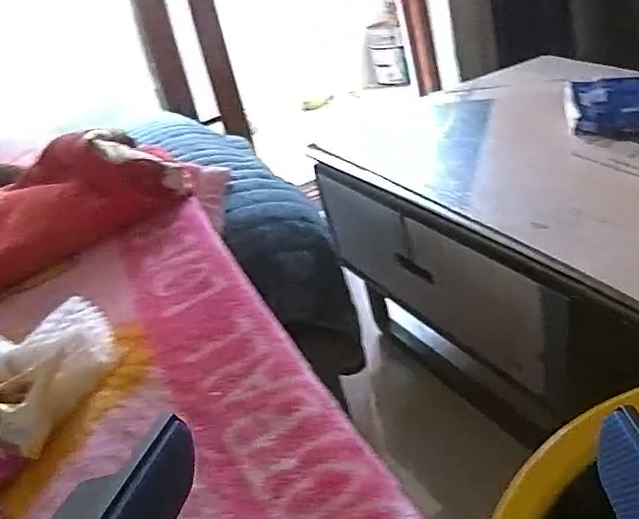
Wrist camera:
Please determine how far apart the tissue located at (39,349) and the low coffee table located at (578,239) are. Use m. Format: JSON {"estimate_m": 0.551}
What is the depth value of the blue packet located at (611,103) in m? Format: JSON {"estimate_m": 0.832}
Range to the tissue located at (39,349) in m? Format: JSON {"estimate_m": 0.364}
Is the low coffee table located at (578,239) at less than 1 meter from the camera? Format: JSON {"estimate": true}
